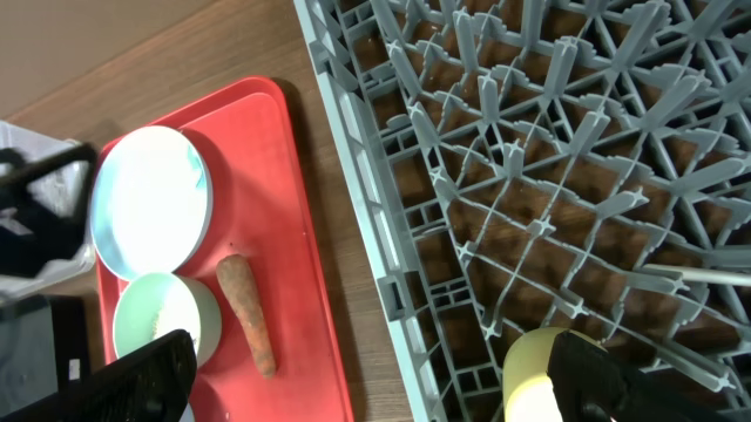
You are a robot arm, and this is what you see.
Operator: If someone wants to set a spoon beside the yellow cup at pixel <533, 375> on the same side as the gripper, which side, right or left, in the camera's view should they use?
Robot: left
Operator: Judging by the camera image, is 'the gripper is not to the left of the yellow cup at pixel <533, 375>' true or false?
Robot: false
